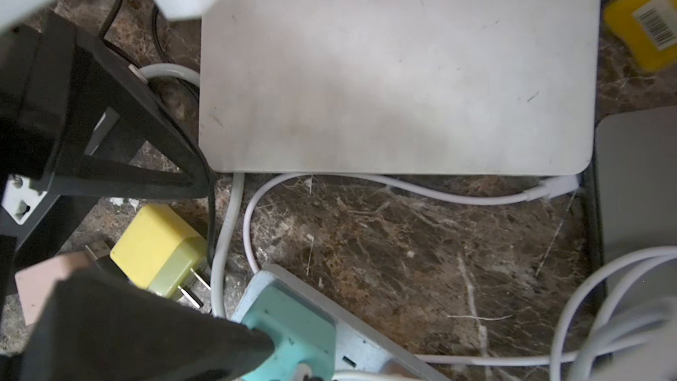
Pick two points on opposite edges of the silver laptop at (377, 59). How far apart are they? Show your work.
True size ≈ 21.1 cm
Edges: (201, 58), (596, 62)
Apparent size = √((596 - 201)² + (62 - 58)²) = 395 px
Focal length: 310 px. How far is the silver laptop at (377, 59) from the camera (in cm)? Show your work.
Depth = focal length × true size / apparent size = 310 × 21.1 / 395 = 16.6 cm
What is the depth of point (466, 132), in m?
0.17
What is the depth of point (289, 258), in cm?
19.4
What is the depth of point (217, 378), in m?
0.10
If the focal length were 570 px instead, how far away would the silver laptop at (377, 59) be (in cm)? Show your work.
Depth = focal length × true size / apparent size = 570 × 21.1 / 395 = 30.4 cm
